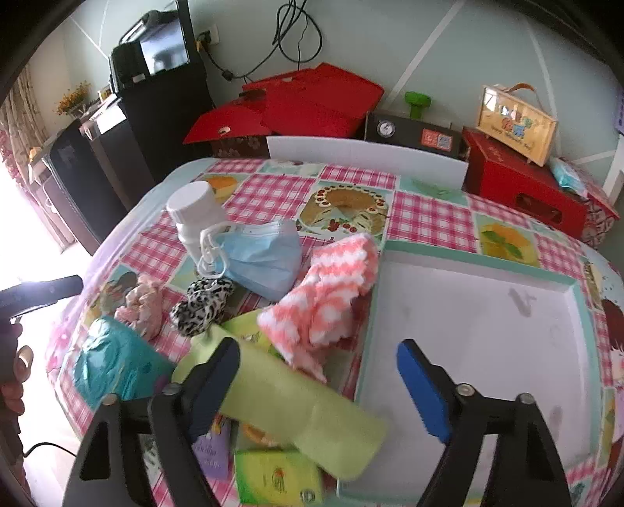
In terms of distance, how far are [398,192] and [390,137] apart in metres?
0.13

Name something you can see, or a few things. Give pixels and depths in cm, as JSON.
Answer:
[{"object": "green cloth", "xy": [296, 406], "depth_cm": 14.6}, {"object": "white tray", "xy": [479, 351], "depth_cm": 18.0}, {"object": "tissue pack", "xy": [277, 477], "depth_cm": 12.2}]

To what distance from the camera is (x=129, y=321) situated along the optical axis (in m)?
0.21

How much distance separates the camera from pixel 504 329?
18.8cm

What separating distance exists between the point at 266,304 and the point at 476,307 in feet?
0.72

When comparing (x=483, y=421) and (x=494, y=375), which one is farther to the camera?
(x=494, y=375)

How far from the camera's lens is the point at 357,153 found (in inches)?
15.86

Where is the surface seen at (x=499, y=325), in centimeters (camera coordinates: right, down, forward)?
(18.9, 5.2, 19.1)

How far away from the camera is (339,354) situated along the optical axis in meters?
0.20

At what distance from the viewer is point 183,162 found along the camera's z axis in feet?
2.03

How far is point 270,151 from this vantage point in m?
0.47

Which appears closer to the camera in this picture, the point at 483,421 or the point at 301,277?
the point at 483,421

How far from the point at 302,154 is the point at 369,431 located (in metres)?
0.48

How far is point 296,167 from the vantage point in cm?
39.0

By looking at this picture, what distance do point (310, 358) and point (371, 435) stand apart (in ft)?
0.22

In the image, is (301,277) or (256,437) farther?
(301,277)

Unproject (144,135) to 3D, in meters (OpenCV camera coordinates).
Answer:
(-0.487, -0.395, 0.461)

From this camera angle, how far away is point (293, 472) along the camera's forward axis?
4.91 inches
